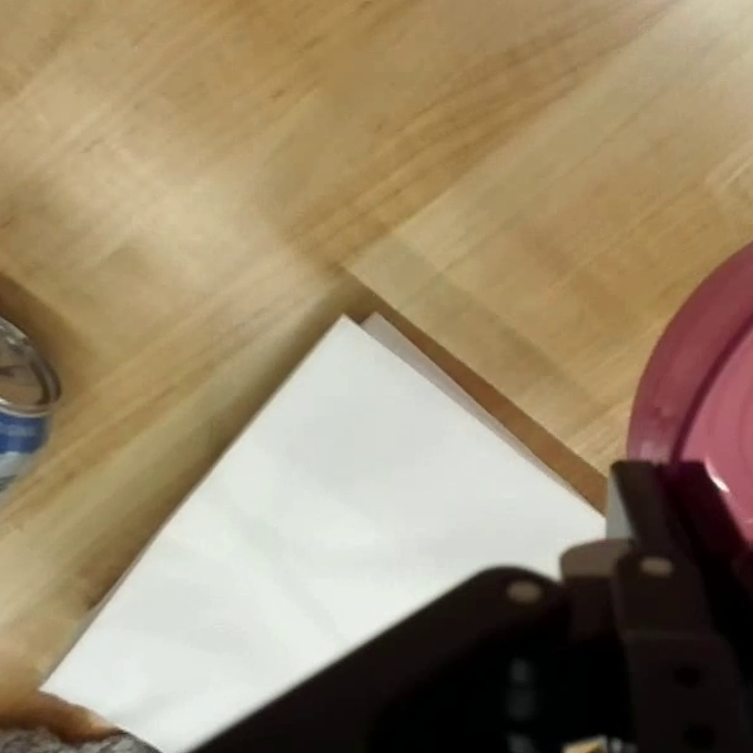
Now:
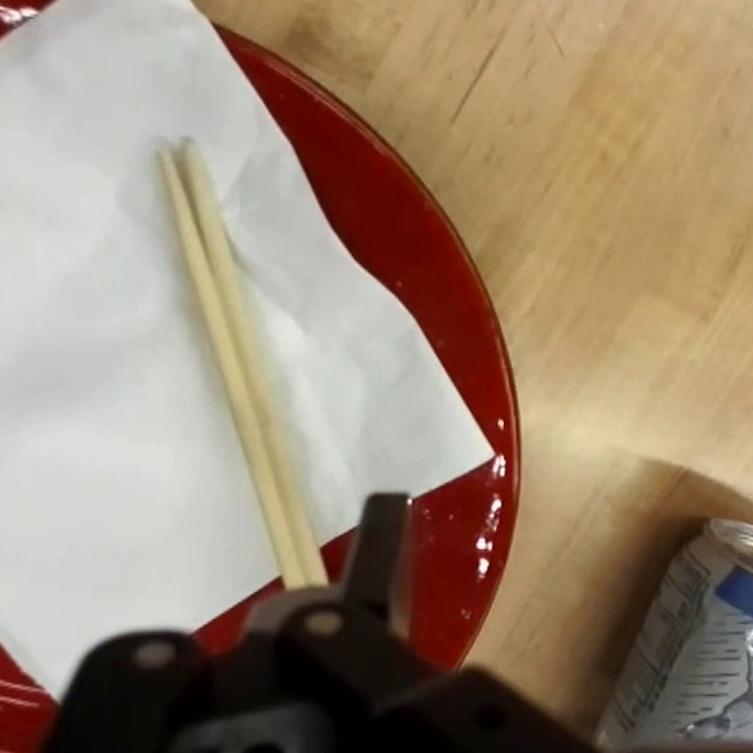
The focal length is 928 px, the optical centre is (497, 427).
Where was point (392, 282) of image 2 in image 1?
out of view
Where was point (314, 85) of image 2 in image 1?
out of view
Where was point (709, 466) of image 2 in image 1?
out of view
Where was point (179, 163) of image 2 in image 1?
out of view
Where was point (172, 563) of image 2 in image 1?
out of view
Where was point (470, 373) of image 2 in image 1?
out of view
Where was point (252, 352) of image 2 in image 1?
out of view
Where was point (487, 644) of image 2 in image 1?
out of view
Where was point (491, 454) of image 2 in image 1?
out of view
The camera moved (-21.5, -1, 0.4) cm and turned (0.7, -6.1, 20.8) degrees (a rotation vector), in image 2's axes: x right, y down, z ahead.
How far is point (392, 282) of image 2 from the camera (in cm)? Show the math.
Match in image 1: out of view, so can't triangulate
Depth by eye ≈ 26.3 cm
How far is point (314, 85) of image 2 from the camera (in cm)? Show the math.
Match in image 1: out of view, so can't triangulate
Depth by eye ≈ 24.1 cm
